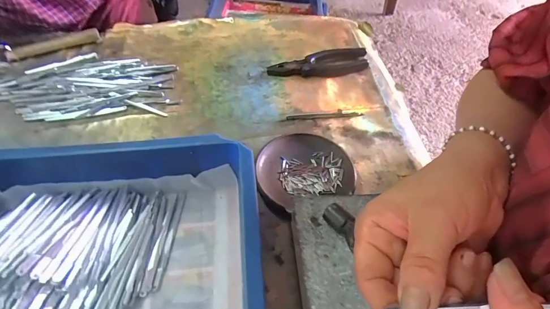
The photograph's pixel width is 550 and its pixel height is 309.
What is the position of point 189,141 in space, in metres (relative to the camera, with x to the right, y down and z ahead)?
(-0.083, -0.013, 0.310)

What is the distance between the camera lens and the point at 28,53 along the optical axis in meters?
0.53

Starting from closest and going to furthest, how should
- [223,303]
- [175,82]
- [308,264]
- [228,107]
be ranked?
[308,264]
[223,303]
[228,107]
[175,82]

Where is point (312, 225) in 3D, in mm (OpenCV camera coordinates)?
(32, 61, 273)

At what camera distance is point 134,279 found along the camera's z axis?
27.6 cm

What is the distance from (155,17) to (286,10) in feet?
1.32

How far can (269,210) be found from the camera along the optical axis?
343 mm

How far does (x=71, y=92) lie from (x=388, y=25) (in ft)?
5.33

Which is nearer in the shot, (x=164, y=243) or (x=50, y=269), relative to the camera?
(x=50, y=269)

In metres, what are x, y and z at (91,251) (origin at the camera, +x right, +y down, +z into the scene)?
(-0.163, 0.086, 0.282)

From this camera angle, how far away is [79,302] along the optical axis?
0.863ft

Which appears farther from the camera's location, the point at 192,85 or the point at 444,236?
the point at 192,85

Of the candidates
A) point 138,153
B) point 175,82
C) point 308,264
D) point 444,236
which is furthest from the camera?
point 175,82

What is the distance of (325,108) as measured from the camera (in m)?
0.45

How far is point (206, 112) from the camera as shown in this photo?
44.7 cm

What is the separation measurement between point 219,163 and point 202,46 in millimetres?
311

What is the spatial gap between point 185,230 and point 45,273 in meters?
0.12

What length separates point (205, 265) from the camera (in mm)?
302

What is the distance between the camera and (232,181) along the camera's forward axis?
34.1 cm

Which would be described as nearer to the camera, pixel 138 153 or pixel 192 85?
pixel 138 153

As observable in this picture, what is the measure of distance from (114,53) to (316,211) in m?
0.47

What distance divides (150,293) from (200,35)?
454mm

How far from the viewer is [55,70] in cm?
50.2
